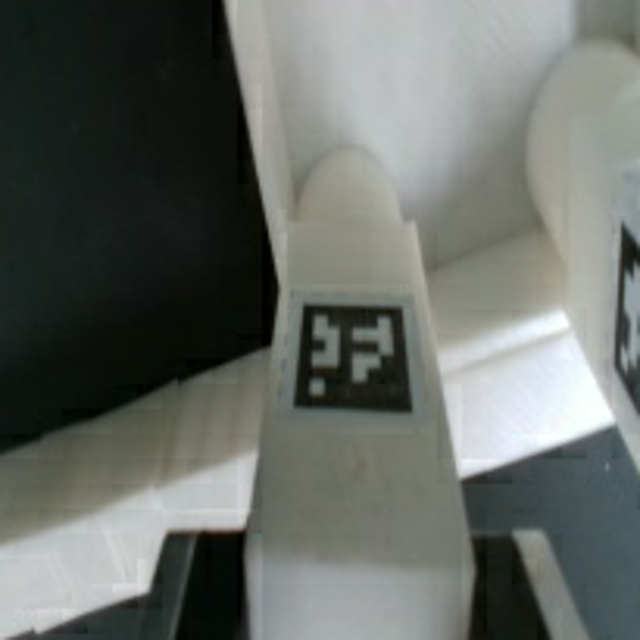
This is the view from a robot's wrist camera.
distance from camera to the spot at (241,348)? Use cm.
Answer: 16.2 cm from the camera.
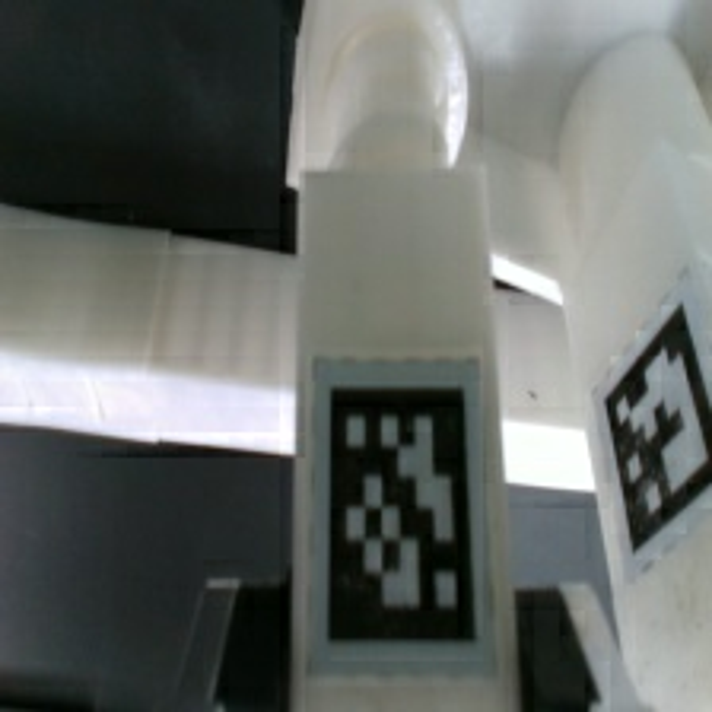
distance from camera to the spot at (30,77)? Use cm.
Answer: 12.8 cm from the camera.
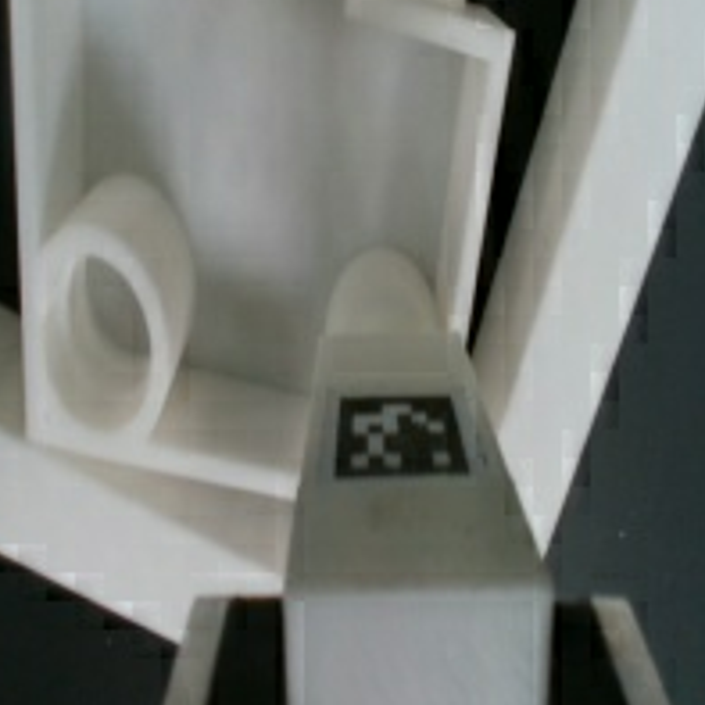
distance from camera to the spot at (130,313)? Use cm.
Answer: 15.6 cm from the camera.
